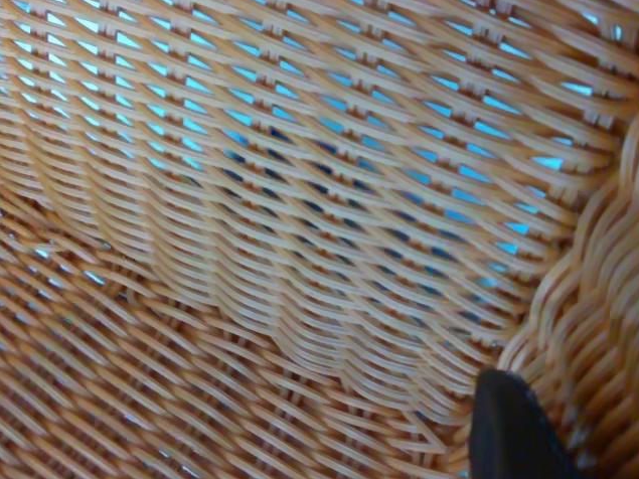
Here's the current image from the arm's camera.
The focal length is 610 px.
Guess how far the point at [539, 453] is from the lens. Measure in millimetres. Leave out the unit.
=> 92
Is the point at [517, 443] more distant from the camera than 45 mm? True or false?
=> True.
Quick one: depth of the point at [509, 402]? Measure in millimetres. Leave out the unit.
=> 107
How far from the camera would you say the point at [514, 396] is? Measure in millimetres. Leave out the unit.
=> 109
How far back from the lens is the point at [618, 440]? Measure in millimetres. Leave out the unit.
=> 114
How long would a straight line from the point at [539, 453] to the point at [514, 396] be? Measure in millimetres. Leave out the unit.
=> 17
